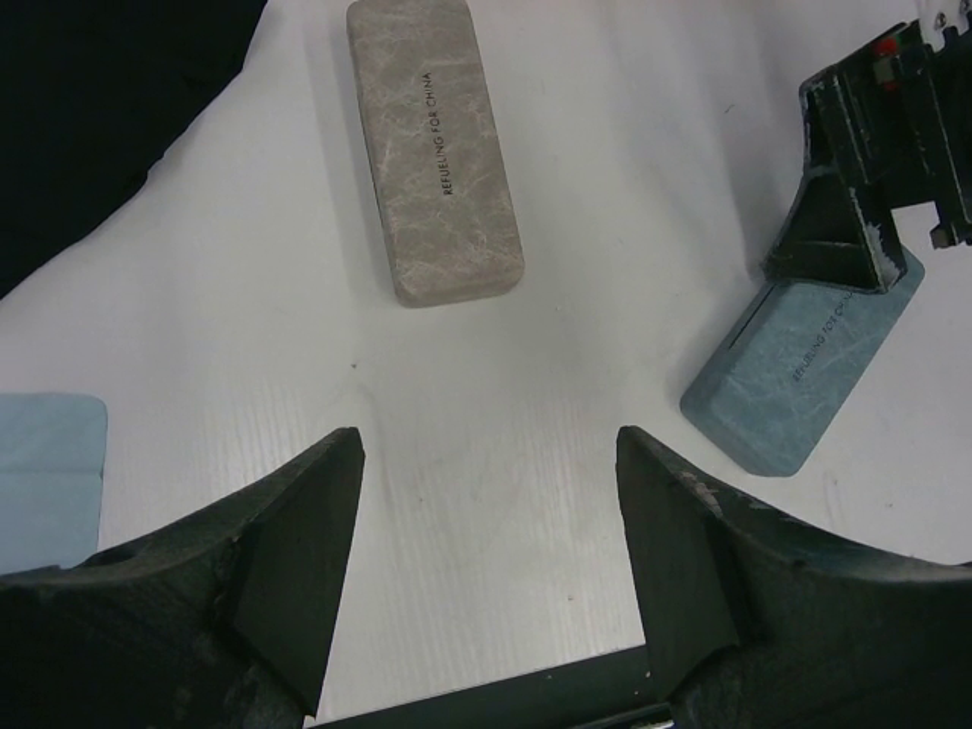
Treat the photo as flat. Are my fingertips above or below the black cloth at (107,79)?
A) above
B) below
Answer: B
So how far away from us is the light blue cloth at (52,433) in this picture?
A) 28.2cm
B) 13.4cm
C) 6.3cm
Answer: A
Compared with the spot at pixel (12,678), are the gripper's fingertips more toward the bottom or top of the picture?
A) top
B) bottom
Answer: A
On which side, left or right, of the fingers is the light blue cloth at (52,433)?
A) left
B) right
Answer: A
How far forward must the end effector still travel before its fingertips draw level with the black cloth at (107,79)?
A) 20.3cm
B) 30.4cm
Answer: A
